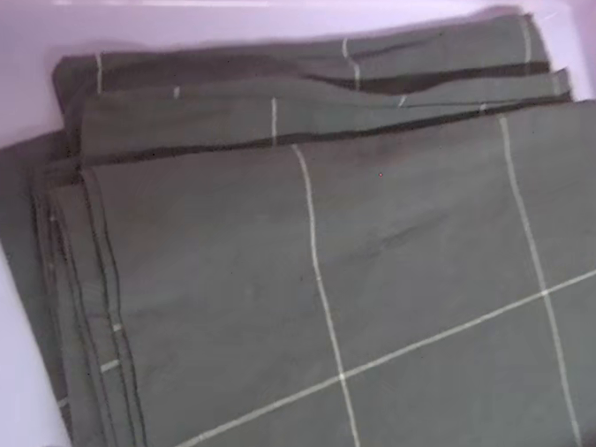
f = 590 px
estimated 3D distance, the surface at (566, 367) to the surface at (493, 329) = 4.1 centimeters
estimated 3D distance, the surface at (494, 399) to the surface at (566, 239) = 7.3 centimeters
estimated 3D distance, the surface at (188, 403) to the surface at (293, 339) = 3.6 centimeters
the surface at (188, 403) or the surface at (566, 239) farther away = The surface at (566, 239)
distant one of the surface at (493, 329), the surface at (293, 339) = The surface at (493, 329)
